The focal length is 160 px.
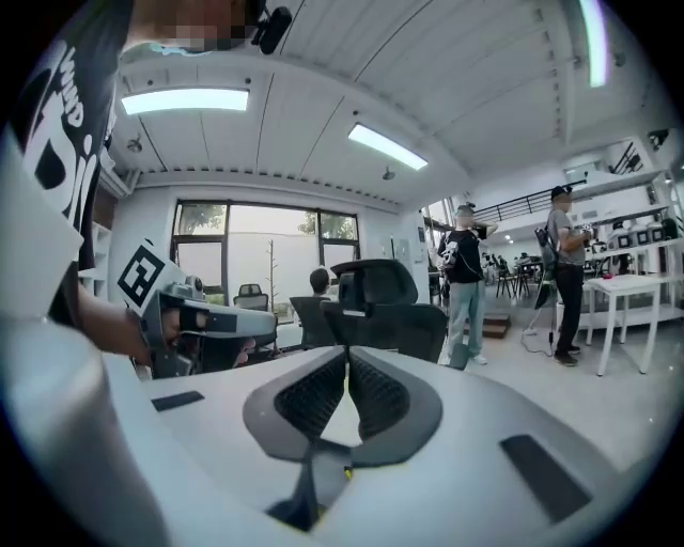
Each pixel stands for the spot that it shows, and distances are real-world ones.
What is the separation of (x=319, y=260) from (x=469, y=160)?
140.15 inches

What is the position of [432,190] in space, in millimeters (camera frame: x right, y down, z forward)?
(2059, -1844, 3292)

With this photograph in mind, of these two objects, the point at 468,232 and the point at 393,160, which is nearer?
the point at 468,232

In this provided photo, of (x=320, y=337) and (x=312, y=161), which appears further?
(x=312, y=161)

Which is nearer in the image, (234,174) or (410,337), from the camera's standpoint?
(410,337)

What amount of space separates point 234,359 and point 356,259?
3.689m

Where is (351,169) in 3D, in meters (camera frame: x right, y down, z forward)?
(0.109, -1.777, 2.593)

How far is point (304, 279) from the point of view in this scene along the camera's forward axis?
317.3 cm

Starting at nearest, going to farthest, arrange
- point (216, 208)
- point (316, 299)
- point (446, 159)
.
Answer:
point (316, 299)
point (446, 159)
point (216, 208)

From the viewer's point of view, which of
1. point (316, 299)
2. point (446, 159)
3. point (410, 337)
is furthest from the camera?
point (446, 159)

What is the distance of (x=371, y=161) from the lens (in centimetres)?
241.0

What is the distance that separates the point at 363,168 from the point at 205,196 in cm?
286.1

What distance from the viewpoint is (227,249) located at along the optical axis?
7.977 ft

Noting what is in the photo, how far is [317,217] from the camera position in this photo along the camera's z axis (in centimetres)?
341.6

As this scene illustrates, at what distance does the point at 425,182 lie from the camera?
3.006 m

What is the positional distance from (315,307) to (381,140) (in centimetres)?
194.4

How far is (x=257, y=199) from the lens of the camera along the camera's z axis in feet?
8.771

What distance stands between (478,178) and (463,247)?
2.194 meters

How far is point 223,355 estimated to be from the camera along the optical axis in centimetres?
14.7

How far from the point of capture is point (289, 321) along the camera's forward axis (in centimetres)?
294.0

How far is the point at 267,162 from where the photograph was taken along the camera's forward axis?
2163 millimetres

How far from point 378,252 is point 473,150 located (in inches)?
102.18

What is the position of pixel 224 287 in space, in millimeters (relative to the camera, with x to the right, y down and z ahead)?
(-2011, 322, 2314)
